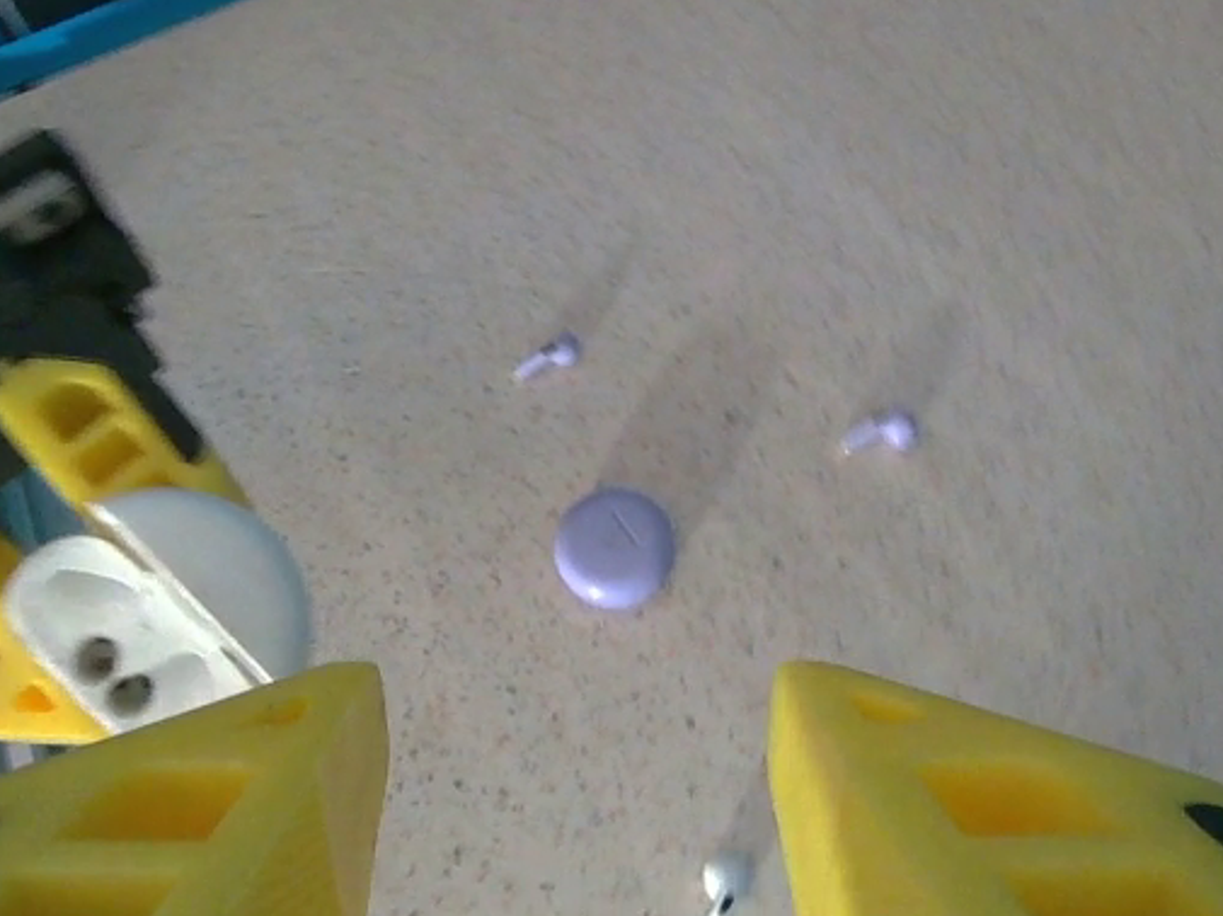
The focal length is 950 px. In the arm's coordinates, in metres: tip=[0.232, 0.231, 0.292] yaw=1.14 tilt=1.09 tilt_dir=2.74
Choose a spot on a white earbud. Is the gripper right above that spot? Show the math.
White earbud: pixel (718, 885)
Where the gripper would land: below the picture
Offset right in the picture ≈ 0.031 m
Offset up in the picture ≈ 0.019 m
Picture right, in the arm's axes = (cos(yaw), sin(yaw)) = (cos(1.14), sin(1.14)) = (0.418, 0.909)
Picture up, in the arm's axes = (-sin(yaw), cos(yaw)) = (-0.909, 0.418)
Move = offset right × picture right + offset up × picture up = 0.031 × (0.418, 0.909) + 0.019 × (-0.909, 0.418) = (-0.004, 0.036) m
Goal = tip + move = (0.232, 0.231) + (-0.004, 0.036) = (0.228, 0.267) m
Length of the move = √((-0.004)² + 0.036²) = 0.036 m
Lined up (within 0.02 m)? 0.036 ≥ 0.02, so no
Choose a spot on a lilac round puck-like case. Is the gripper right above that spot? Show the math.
Lilac round puck-like case: pixel (613, 548)
Where the gripper would land: below the picture
Offset right in the picture ≈ -0.001 m
Offset up in the picture ≈ 0.137 m
Picture right, in the arm's axes = (cos(yaw), sin(yaw)) = (cos(1.14), sin(1.14)) = (0.418, 0.909)
Picture up, in the arm's axes = (-sin(yaw), cos(yaw)) = (-0.909, 0.418)
Move = offset right × picture right + offset up × picture up = -0.001 × (0.418, 0.909) + 0.137 × (-0.909, 0.418) = (-0.125, 0.056) m
Goal = tip + move = (0.232, 0.231) + (-0.125, 0.056) = (0.107, 0.287) m
Length of the move = √((-0.125)² + 0.056²) = 0.137 m
Lined up (within 0.02 m)? 0.137 ≥ 0.02, so no
